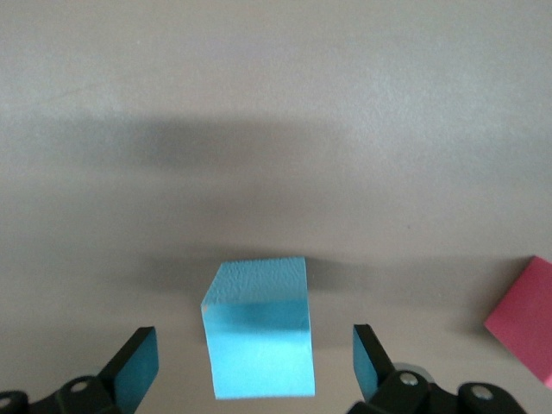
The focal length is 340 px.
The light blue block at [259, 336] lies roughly 0.013 m from the fingertips.
